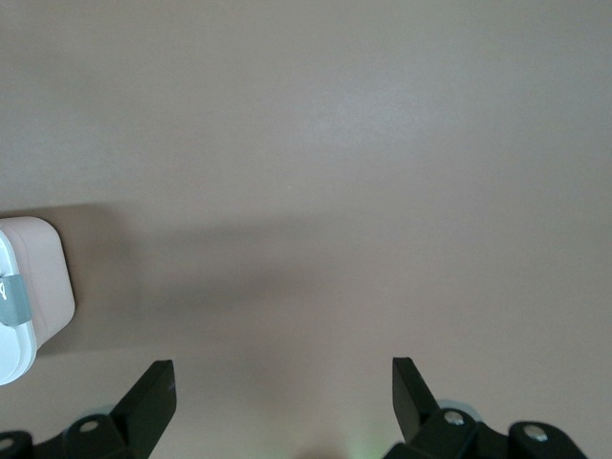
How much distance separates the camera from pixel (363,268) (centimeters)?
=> 61.3 centimeters.
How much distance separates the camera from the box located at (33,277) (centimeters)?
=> 51.9 centimeters.
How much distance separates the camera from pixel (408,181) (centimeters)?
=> 58.6 centimeters.
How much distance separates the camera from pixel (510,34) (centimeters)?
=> 54.3 centimeters.
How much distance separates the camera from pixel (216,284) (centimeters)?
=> 62.2 centimeters.
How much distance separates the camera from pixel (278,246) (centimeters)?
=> 60.8 centimeters.
